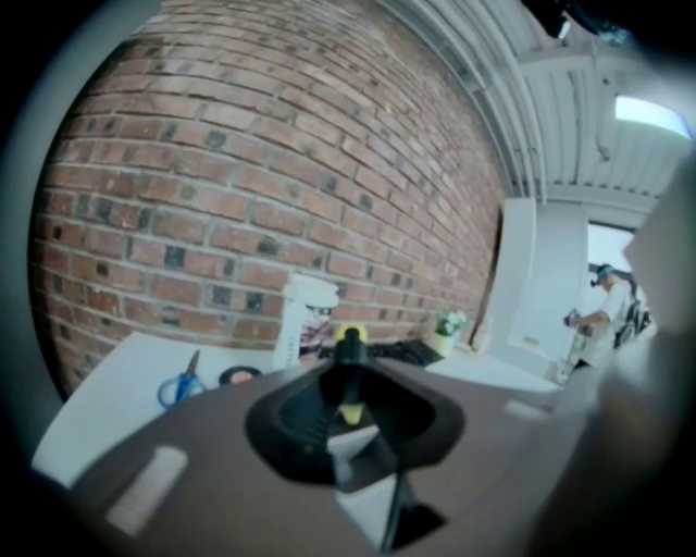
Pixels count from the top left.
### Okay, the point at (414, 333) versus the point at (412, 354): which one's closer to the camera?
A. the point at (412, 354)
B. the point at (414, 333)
A

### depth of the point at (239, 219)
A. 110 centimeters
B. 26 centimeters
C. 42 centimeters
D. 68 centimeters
B

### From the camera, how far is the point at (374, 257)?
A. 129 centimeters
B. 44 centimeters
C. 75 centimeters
B

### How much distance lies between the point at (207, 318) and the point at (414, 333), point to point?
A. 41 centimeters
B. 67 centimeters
B

